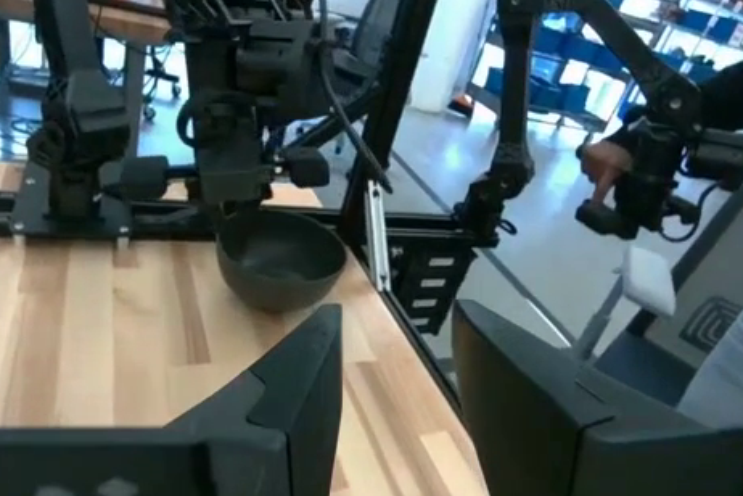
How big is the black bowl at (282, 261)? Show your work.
Real size ≈ 14.4 cm
Edge pixels: (219, 260), (344, 260)
Apparent size = 344 - 219 = 125 px
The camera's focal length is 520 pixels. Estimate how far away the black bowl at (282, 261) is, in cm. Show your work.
Distance = focal length × real size / apparent size = 520 × 14.4 / 125 = 59.9 cm
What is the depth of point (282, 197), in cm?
83.3
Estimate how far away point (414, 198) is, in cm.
323.2
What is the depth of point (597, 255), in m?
3.21
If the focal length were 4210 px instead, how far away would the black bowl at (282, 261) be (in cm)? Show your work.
Distance = focal length × real size / apparent size = 4210 × 14.4 / 125 = 485.0 cm
